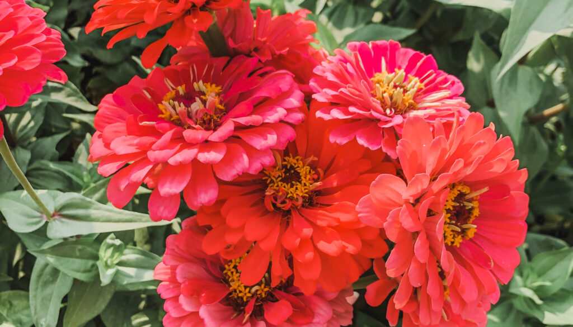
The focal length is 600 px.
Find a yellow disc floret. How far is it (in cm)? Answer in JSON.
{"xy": [460, 213], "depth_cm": 25.1}
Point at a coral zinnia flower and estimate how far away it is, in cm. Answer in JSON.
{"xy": [193, 131], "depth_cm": 23.1}
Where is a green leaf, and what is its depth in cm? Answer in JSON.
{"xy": [93, 218], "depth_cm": 28.4}
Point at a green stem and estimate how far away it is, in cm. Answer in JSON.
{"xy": [215, 40], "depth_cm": 26.7}
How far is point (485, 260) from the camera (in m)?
0.243
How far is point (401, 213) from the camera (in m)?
0.217
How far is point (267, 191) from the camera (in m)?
0.251
